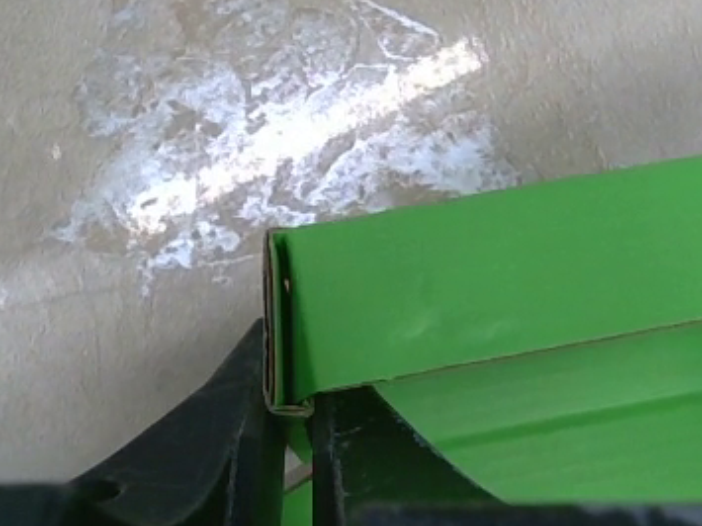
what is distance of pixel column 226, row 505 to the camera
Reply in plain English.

The camera is separated from pixel column 226, row 505 by 0.070 meters.

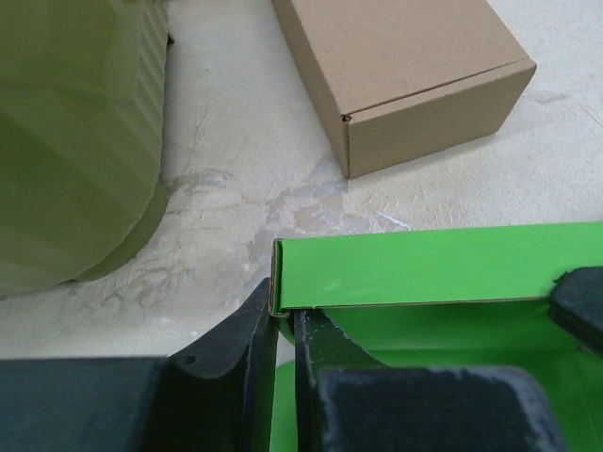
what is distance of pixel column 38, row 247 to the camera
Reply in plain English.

The camera is separated from pixel column 38, row 247 by 0.146 meters.

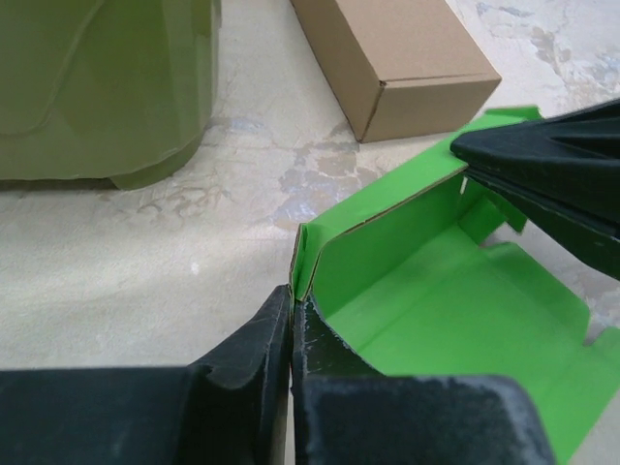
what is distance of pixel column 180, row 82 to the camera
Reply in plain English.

The camera is separated from pixel column 180, row 82 by 0.170 meters.

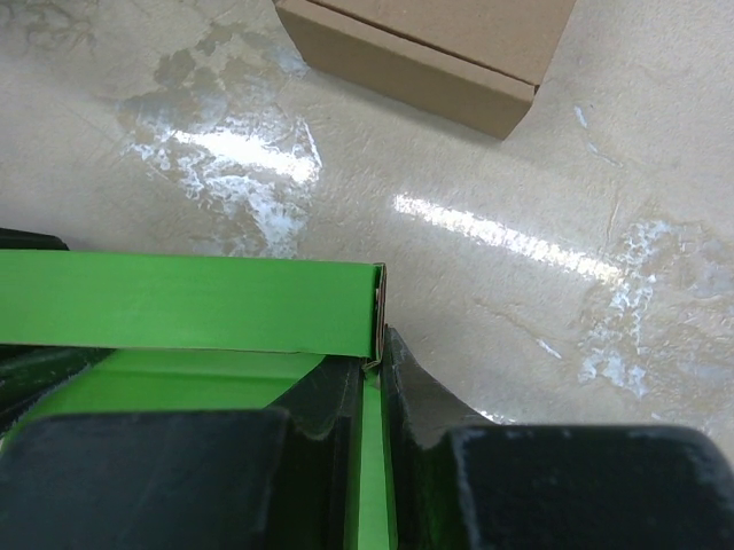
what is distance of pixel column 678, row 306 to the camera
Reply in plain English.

The camera is separated from pixel column 678, row 306 by 0.188 meters.

